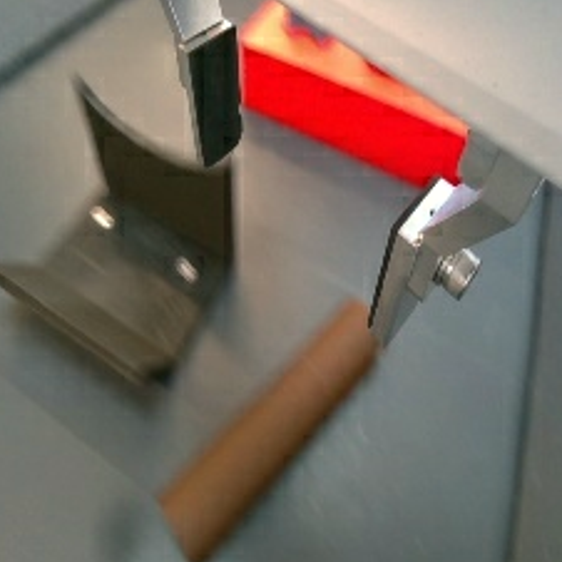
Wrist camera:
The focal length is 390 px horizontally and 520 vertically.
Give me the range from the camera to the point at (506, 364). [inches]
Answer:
10.4 inches.
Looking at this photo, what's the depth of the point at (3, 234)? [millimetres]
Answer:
Close to 289 millimetres.
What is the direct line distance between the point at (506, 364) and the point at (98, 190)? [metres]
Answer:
About 0.325 metres.
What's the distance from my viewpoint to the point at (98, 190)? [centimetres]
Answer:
31.8 centimetres, roughly.
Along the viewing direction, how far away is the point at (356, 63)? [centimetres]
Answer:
About 33.7 centimetres.
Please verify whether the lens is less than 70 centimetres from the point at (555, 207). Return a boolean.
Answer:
True
